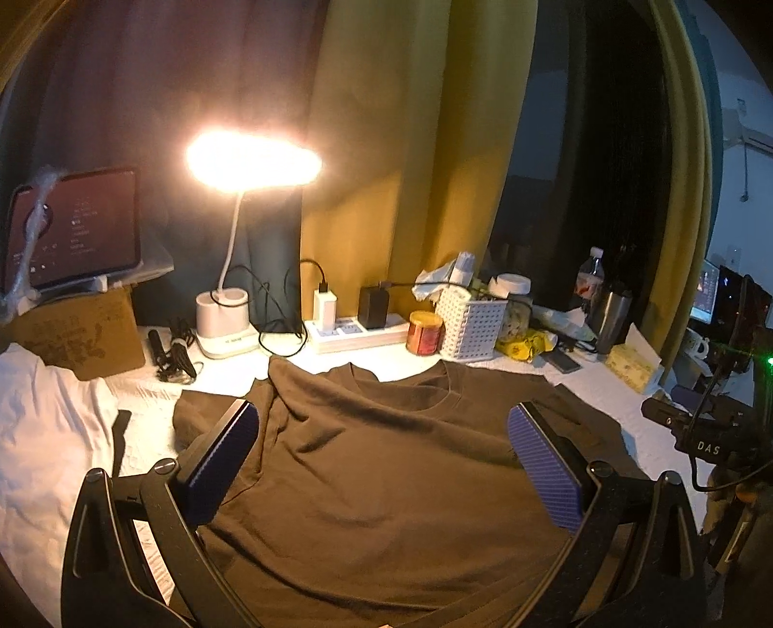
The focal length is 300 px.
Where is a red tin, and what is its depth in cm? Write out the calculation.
Location: (423, 334)
Endpoints: (420, 356), (427, 311)
Apparent span = √((427 − 420)² + (356 − 311)²) = 46 px
Real span ≈ 7.8 cm
Distance from the camera = focal length × real span ÷ apparent span = 300 × 7.8 ÷ 46 = 50.9 cm
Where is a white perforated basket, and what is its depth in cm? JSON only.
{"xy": [470, 329], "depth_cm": 47.3}
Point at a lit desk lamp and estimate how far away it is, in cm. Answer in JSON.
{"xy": [253, 162], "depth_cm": 27.1}
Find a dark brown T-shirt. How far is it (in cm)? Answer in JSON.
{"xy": [377, 464], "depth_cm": 28.6}
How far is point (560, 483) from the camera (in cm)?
6.3
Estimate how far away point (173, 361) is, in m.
0.346
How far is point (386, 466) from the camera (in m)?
0.285
